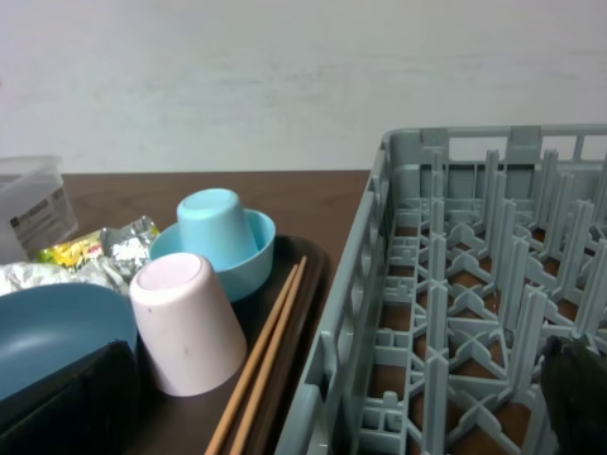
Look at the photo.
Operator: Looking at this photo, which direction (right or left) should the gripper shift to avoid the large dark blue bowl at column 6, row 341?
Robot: right
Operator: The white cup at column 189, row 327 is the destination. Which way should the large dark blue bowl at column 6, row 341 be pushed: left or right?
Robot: right
